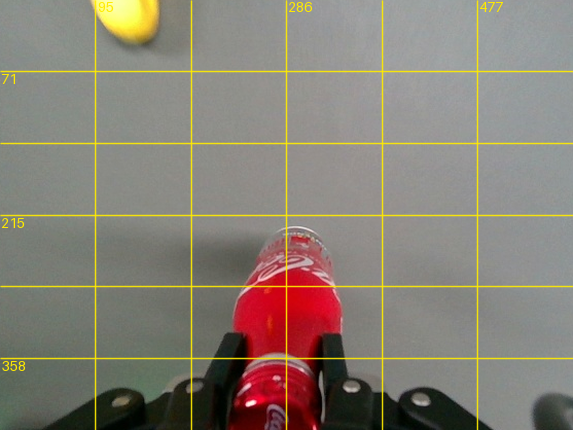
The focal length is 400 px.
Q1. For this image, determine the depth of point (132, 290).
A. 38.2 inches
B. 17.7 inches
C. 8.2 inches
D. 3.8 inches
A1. B

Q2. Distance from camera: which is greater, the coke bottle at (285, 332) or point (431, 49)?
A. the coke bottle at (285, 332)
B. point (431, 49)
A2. B

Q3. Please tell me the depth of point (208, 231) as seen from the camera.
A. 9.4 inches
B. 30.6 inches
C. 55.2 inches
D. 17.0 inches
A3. D

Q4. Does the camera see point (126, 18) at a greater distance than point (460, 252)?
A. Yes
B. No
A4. B

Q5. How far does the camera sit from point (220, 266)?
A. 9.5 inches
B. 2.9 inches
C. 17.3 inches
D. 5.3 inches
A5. C

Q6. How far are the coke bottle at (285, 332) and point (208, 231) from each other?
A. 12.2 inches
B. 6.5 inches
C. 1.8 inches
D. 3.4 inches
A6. A

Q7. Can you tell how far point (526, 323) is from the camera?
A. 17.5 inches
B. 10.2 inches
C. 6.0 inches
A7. A

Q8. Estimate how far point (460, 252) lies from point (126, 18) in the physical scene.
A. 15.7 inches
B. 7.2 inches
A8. A

